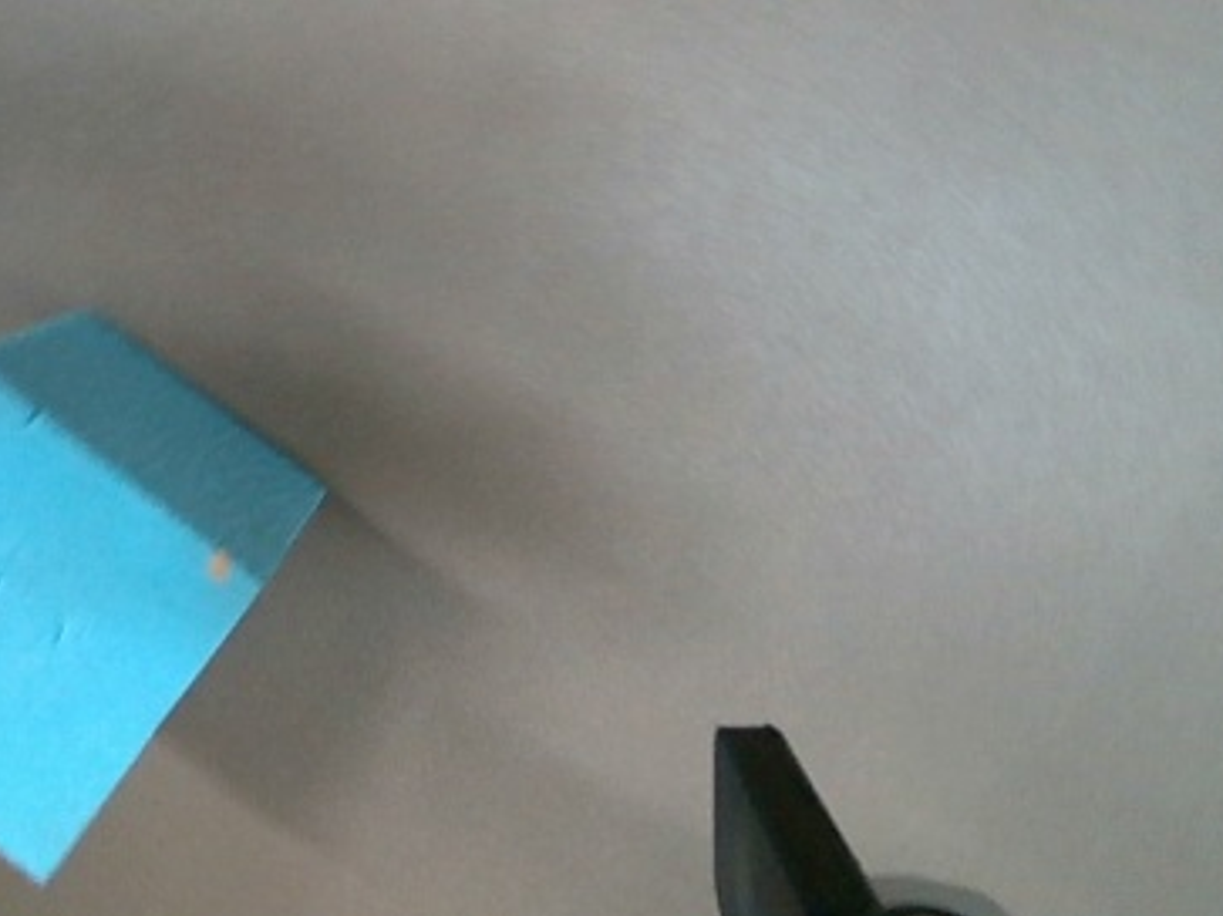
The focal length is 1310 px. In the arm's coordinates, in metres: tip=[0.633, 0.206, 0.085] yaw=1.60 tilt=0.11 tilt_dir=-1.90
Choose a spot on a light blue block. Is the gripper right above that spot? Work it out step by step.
Light blue block: pixel (69, 527)
Spot straight below the gripper: (405, 550)
Offset right in the image ≈ -0.044 m
Offset up in the image ≈ 0.019 m
Image right, in the arm's axes = (cos(yaw), sin(yaw)) = (cos(1.60), sin(1.60)) = (-0.029, 1.000)
Image up, in the arm's axes = (-sin(yaw), cos(yaw)) = (-1.000, -0.029)
Move = offset right × image right + offset up × image up = -0.044 × (-0.029, 1.000) + 0.019 × (-1.000, -0.029) = (-0.018, -0.045) m
Goal = tip + move = (0.633, 0.206) + (-0.018, -0.045) = (0.615, 0.161) m
Length of the move = √((-0.018)² + (-0.045)²) = 0.048 m
Lined up (within 0.02 m)? 0.048 ≥ 0.02, so no
